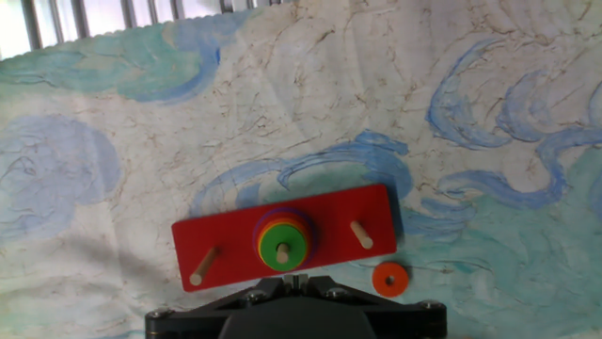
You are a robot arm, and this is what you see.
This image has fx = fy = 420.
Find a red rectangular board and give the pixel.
x=333, y=230
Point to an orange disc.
x=388, y=278
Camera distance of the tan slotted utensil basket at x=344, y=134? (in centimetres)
Not found
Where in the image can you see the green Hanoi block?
x=282, y=247
